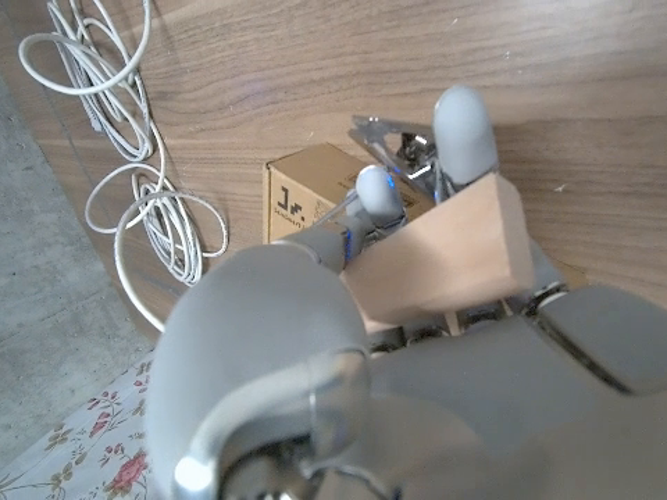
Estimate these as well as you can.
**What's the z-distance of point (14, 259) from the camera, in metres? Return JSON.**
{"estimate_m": 0.752}

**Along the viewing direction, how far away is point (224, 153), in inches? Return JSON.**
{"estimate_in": 13.6}

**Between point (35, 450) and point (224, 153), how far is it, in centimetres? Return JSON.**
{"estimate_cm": 83.3}

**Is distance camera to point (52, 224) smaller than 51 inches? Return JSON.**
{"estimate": true}

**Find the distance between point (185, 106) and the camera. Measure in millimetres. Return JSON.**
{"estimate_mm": 353}

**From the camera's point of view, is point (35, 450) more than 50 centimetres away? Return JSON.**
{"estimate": true}

